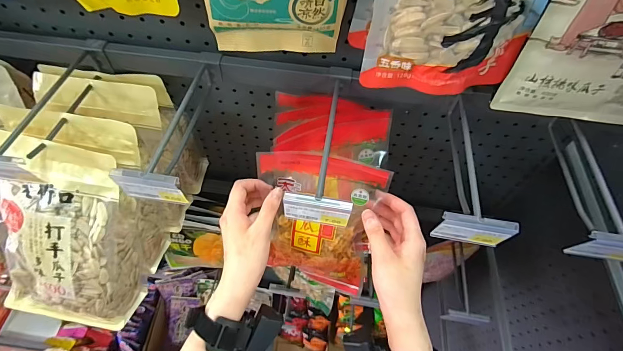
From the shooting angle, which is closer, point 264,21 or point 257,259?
point 264,21

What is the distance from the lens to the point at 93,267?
40.6 cm

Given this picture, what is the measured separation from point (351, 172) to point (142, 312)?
105.5cm

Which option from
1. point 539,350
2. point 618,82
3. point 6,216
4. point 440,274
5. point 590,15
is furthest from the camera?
point 440,274

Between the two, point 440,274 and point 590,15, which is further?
point 440,274

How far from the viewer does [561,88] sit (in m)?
0.332

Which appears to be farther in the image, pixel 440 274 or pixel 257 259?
pixel 440 274

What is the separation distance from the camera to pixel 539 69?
325mm

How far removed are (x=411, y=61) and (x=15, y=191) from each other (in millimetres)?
457

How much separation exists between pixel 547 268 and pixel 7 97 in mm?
912

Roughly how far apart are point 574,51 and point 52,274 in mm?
599

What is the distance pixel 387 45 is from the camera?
303 millimetres

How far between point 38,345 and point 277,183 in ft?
4.638

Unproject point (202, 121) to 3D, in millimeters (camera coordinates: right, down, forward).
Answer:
(-177, -88, 555)

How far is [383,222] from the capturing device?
415mm

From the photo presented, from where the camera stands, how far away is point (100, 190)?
0.380 meters

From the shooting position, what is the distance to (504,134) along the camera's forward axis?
50.4 centimetres

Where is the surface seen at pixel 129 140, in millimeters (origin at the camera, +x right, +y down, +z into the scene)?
(-214, -41, 399)

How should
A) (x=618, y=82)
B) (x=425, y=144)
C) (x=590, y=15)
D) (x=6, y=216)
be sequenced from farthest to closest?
(x=425, y=144), (x=6, y=216), (x=618, y=82), (x=590, y=15)

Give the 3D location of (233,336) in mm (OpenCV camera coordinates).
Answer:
(-82, 170, 359)

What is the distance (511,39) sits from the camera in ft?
1.038

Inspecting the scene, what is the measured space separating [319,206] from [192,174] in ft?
1.174

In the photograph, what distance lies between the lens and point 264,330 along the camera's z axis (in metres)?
0.385
